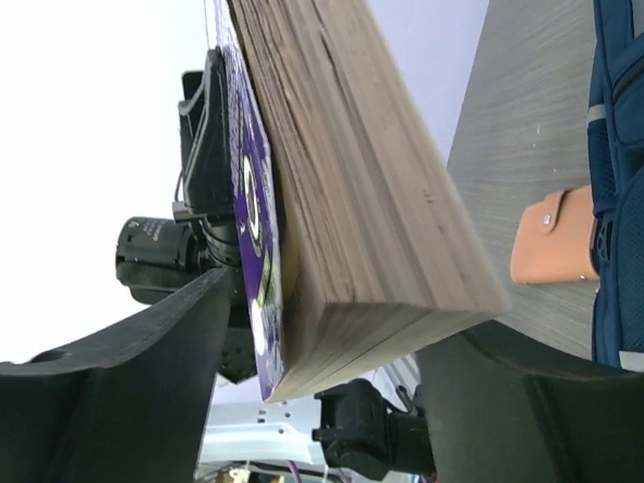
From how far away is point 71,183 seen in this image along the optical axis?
0.69 metres

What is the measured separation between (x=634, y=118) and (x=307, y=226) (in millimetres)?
228

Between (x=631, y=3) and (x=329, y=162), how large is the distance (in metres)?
0.26

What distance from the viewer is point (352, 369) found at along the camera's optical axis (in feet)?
0.39

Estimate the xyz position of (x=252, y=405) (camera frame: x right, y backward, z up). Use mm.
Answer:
(-79, -488, -186)

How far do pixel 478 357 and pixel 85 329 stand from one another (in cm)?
77.9

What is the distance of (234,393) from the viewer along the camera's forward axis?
77.7 cm

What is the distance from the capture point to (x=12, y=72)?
2.172 ft

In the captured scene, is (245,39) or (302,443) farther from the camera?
(302,443)

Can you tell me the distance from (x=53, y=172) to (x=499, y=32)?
721 mm

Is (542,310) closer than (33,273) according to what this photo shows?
Yes

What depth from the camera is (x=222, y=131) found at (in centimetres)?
20.7

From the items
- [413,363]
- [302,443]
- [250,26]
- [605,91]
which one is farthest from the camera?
[413,363]

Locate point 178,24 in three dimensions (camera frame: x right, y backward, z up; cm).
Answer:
(-23.1, -67.5, 34.9)

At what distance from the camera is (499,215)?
49.2 centimetres

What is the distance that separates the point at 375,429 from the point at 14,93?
0.73 metres

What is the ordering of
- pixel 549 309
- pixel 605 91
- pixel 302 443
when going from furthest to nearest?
pixel 302 443, pixel 549 309, pixel 605 91

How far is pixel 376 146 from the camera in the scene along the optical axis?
81 millimetres

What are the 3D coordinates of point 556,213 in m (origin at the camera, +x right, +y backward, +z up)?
(0.199, -0.358, 0.024)

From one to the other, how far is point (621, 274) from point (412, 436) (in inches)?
12.95

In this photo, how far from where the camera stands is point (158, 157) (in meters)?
0.69

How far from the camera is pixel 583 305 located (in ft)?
1.10

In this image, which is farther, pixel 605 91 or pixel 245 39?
pixel 605 91
